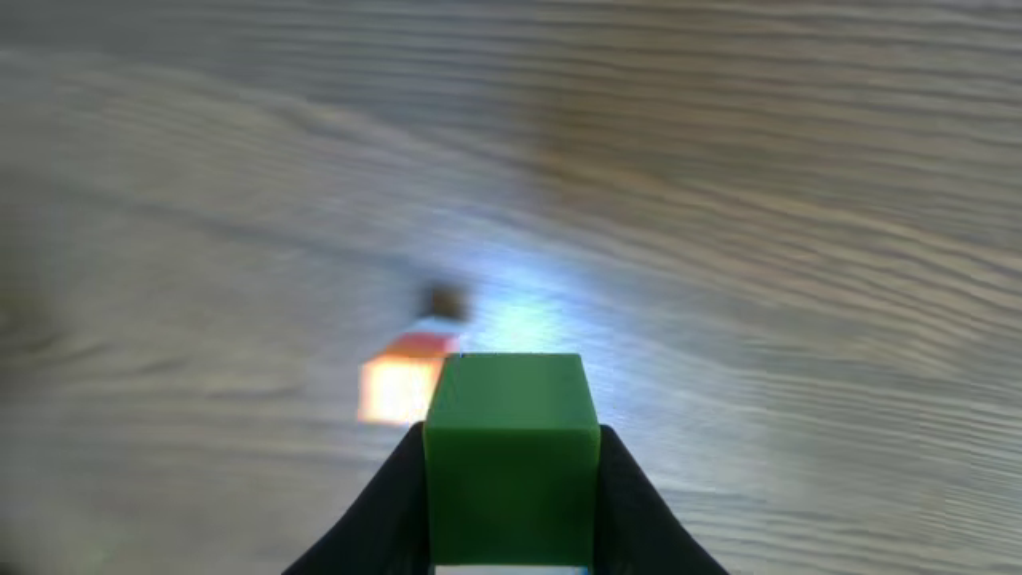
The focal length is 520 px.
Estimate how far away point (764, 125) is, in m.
0.262
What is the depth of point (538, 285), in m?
0.286
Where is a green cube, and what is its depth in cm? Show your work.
Position in the image: (513, 428)
Edge pixels: (427, 460), (598, 460)
Size in the image = 598 - 427 = 171 px
Actual size ≈ 2.7 cm
Distance from the camera = focal length × actual size / size in the image = 520 × 2.7 / 171 = 8.2 cm
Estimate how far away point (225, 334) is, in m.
0.309
